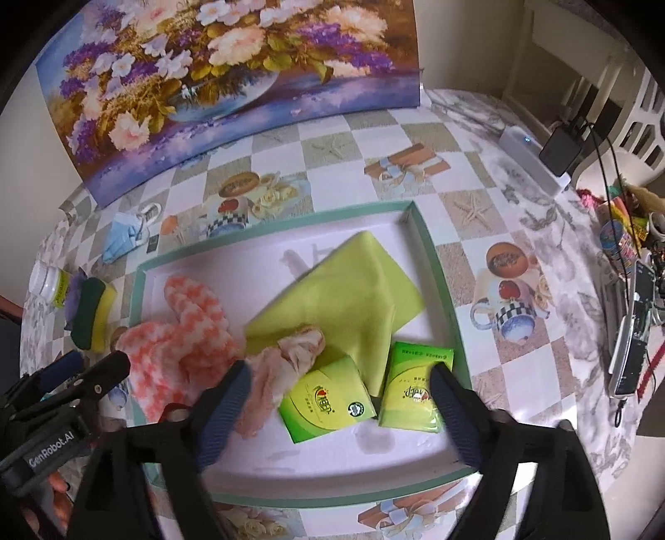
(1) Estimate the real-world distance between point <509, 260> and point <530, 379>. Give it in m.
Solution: They're about 0.118m apart.
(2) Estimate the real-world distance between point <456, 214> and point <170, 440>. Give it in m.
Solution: They're about 0.278m apart.
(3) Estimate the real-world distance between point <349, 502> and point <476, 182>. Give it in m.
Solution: They're about 0.336m apart.
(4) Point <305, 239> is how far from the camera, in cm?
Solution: It's 23.4cm away.
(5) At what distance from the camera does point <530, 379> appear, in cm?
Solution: 17.5cm or so.
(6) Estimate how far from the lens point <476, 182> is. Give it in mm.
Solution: Point <476, 182> sits about 246mm away.
